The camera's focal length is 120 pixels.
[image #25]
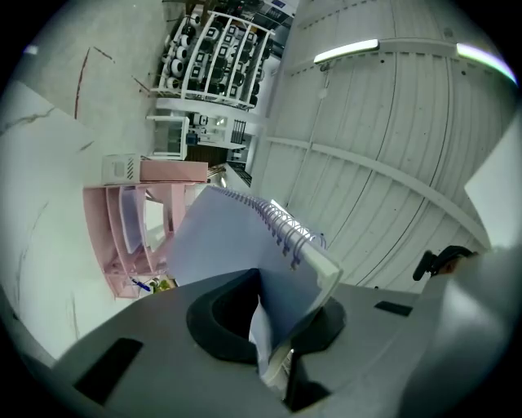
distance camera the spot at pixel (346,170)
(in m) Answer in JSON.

{"value_m": 1.56}

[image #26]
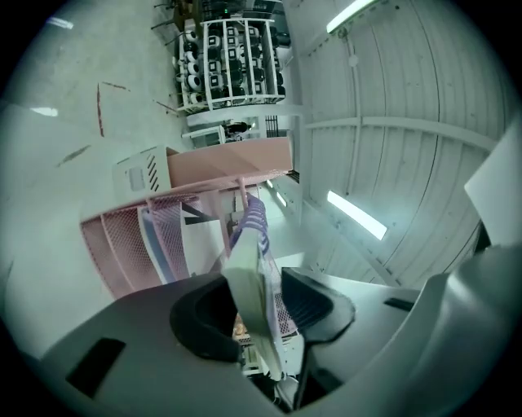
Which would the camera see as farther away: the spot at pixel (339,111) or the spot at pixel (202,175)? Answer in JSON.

{"value": "spot at pixel (339,111)"}

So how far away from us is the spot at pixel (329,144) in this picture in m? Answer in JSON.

{"value_m": 2.24}

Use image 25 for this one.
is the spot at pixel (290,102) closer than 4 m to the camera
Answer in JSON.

{"value": true}

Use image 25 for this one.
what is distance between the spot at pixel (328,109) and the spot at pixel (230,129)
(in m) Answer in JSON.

{"value_m": 6.66}

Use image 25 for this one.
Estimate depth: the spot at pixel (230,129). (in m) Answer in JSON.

{"value_m": 6.73}

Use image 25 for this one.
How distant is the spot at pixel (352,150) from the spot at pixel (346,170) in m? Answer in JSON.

{"value_m": 0.32}

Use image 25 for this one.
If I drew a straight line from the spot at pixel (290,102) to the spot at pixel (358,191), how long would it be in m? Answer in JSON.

{"value_m": 2.61}

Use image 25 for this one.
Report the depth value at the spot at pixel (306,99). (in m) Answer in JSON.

{"value_m": 2.01}

